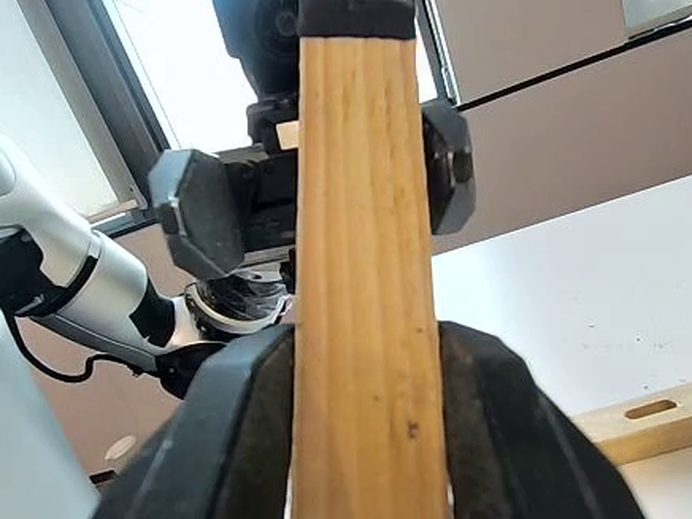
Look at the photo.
### In this picture, how far from the camera is the spot at pixel column 497, row 349, in inches? Format: JSON
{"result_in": 3.1}

### Tell me how far into the scene the spot at pixel column 234, row 262 sits, measured from the camera. Report lengths in inches. Format: JSON
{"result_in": 6.8}

### How far from the camera would you say the spot at pixel column 367, row 365 is, in inches? Format: JSON
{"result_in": 3.5}

